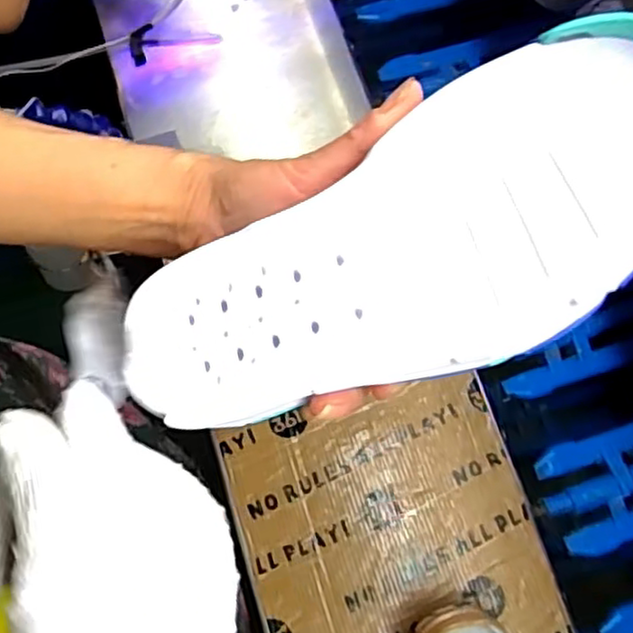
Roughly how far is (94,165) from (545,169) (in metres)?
0.196

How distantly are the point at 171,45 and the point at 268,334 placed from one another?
1.613ft

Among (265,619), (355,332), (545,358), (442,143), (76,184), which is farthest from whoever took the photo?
(545,358)

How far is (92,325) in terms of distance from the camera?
0.921 ft

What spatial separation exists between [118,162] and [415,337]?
15.9 cm

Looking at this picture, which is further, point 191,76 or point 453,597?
point 191,76

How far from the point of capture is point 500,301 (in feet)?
0.836

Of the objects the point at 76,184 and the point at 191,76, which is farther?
the point at 191,76

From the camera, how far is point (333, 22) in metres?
0.687

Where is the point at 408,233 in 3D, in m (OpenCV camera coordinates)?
(0.036, -0.032, 0.269)

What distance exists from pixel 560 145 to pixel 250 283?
0.449 ft

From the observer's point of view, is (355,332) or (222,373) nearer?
(355,332)

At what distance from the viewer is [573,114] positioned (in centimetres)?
23.6

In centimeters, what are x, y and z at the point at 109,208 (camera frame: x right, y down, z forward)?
(-9.7, -5.1, 31.7)

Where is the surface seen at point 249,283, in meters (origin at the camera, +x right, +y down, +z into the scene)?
(-0.030, -0.015, 0.301)

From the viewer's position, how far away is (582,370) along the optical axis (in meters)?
0.660

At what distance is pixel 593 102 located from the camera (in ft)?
0.759

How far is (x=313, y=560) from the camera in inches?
22.62

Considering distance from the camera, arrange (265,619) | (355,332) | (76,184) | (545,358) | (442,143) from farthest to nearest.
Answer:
(545,358) → (265,619) → (76,184) → (355,332) → (442,143)

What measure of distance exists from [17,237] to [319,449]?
338 millimetres

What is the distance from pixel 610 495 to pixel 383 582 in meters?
0.216

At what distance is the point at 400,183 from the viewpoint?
26.4 cm

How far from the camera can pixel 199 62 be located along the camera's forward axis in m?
0.694
